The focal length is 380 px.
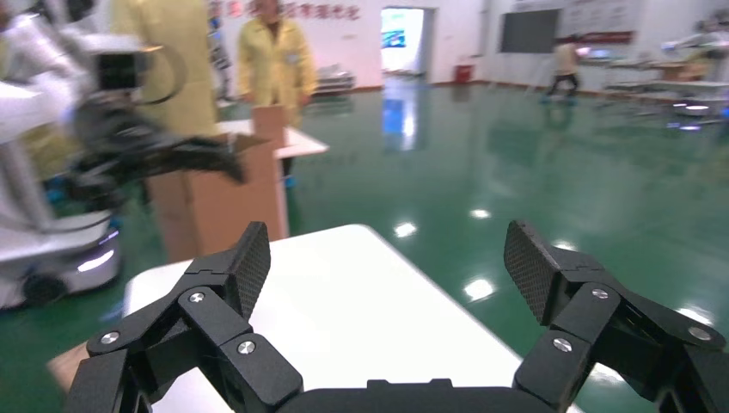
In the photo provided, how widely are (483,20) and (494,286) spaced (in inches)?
260.71

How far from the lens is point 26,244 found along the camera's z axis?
6.634 ft

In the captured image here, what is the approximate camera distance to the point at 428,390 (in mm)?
66

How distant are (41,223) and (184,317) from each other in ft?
8.459

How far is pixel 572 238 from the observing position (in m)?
2.559

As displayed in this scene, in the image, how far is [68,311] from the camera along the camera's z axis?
2.022 meters

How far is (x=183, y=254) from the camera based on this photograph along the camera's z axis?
162.3 centimetres

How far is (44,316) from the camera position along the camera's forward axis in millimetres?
1992

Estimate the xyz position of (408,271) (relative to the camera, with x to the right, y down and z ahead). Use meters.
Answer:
(0.091, 0.132, 0.816)

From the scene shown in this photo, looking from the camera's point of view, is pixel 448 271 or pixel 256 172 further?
pixel 448 271

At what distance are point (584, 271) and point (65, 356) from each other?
215.2cm

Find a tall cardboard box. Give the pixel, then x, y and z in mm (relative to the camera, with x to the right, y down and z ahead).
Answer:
[216, 207], at (-592, -12, 1469)

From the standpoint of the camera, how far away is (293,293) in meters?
0.771

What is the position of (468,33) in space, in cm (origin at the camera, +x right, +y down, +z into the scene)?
(197.6, -344.0, 722.7)

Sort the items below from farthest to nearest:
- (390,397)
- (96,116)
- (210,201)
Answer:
(210,201) → (96,116) → (390,397)

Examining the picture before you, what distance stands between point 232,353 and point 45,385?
2155 millimetres

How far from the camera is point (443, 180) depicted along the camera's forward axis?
3.548 meters

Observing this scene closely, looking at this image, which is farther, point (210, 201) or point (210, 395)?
point (210, 201)
